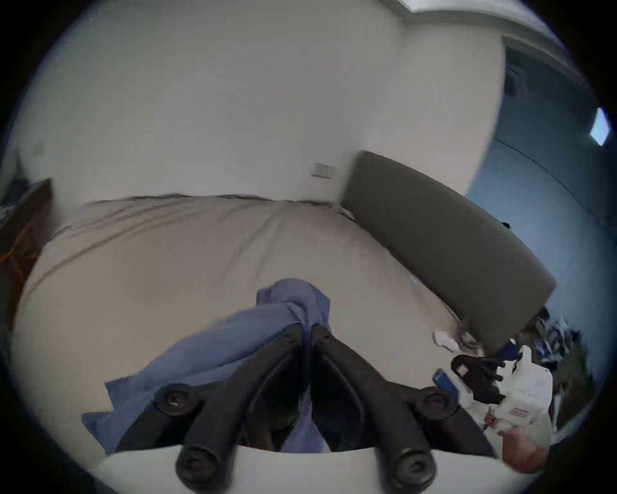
more remote of the spot at column 447, row 377 and the spot at column 195, row 210 - the spot at column 195, row 210
distance from camera to the spot at column 344, row 304 - 24 in
distance camera to the spot at column 255, row 282 - 23 in
closer: the spot at column 238, row 228 or the spot at column 354, row 141 - the spot at column 238, row 228
depth of the spot at column 349, row 215 - 52 in
straight-line distance the spot at column 349, row 215 to the spot at column 344, row 304 - 33 in
